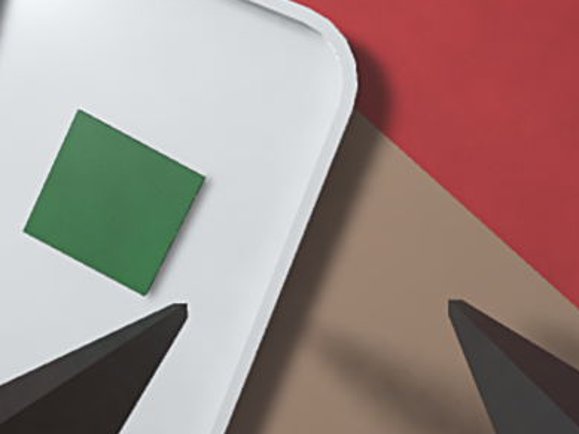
Measured from the camera, the tray at (2,133) is 18 cm away.
The camera sees the point at (165,366) at a depth of 19 cm.
The estimated depth of the point at (106,176) from the camera is 17 cm.
From the look of it, the point at (383,286) is 17 cm from the camera.
The distance between the lens and the point at (91,147) is 17 cm.
The z-distance from the camera to the tile at (113,202) is 17 cm.
Seen from the camera, the point at (465,292) lies at a depth of 16 cm.
